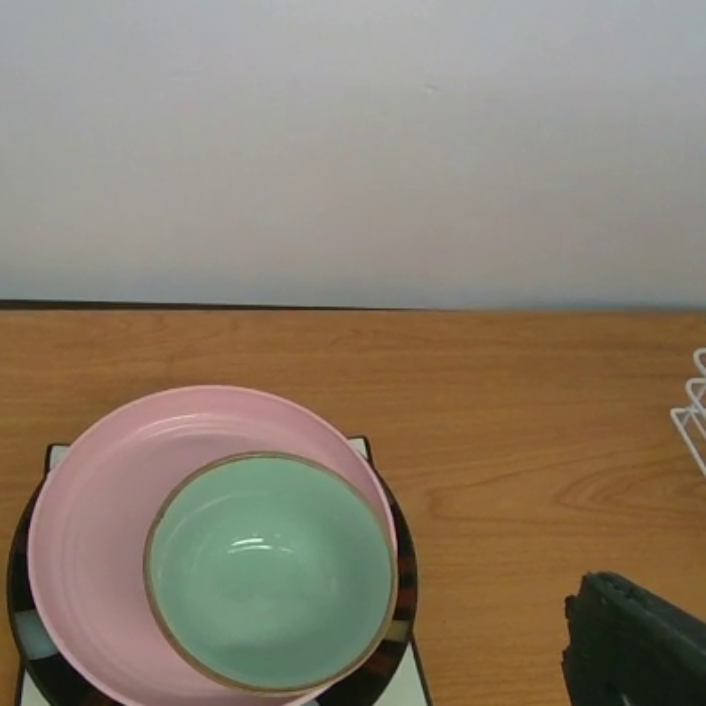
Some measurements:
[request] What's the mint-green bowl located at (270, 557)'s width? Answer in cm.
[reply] 11.8 cm
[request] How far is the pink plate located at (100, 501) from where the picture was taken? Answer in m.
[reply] 0.406 m
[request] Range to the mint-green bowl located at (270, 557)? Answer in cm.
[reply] 36.5 cm
